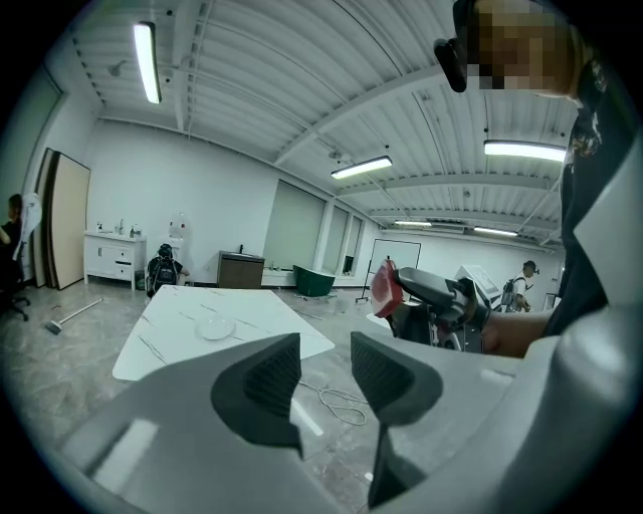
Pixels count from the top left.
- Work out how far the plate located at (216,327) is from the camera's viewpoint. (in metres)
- 0.481 metres
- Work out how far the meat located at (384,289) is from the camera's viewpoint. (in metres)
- 0.192 metres
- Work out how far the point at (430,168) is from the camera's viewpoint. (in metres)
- 2.168 metres
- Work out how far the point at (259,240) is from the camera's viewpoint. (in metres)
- 3.150 metres
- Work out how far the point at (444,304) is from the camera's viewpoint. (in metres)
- 0.161 metres
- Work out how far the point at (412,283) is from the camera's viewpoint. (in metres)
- 0.172 metres
